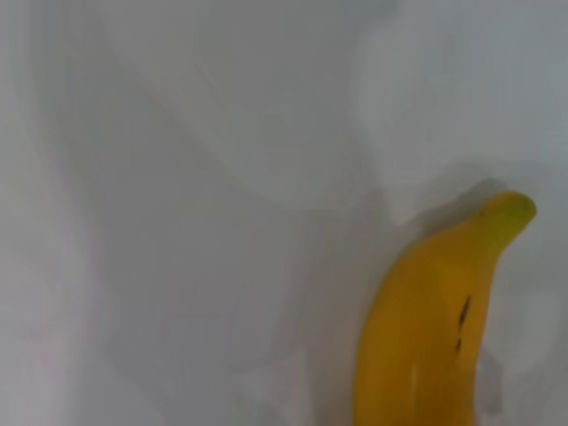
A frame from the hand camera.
the surface at (x=512, y=170) depth value (millimeters) = 211
depth reading for the banana at (x=426, y=337) (millimeters) = 170
camera range to the surface at (x=106, y=291) (millimeters) = 162
lens-to-surface at (x=243, y=134) distance (millimeters) = 171
